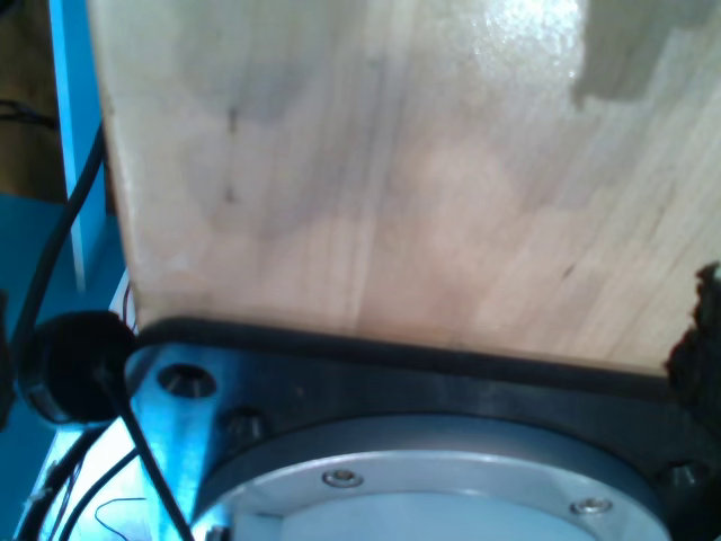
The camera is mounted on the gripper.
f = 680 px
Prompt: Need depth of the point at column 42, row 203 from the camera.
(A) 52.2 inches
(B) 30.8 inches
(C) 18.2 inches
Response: A

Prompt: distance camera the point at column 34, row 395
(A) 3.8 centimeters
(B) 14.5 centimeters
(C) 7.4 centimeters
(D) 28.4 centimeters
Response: B

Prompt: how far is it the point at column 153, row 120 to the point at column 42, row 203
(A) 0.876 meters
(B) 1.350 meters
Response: B

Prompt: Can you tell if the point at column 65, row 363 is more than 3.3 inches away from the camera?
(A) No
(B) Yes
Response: B

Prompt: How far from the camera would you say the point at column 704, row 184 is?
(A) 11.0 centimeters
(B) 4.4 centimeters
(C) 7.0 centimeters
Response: A

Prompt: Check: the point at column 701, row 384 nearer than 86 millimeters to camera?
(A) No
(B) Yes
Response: A

